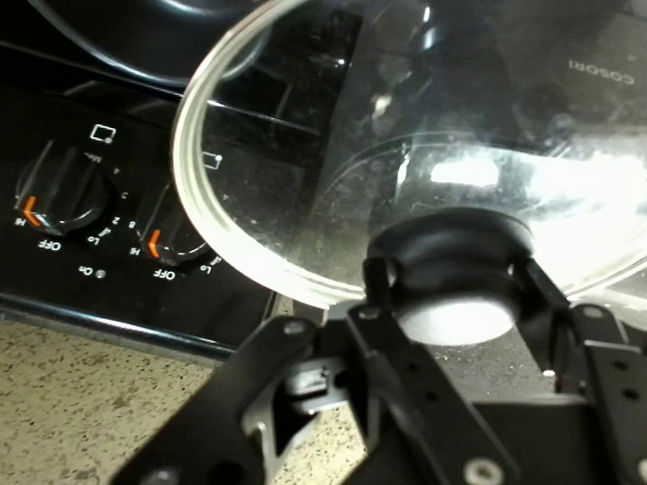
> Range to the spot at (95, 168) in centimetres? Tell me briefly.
32.7 centimetres, roughly.
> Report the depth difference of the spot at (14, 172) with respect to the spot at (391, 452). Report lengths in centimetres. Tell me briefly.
My estimate is 25.8 centimetres.
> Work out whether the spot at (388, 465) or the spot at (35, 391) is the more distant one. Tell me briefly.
The spot at (35, 391), by depth.
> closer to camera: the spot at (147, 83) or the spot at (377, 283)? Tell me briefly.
Should be the spot at (377, 283).
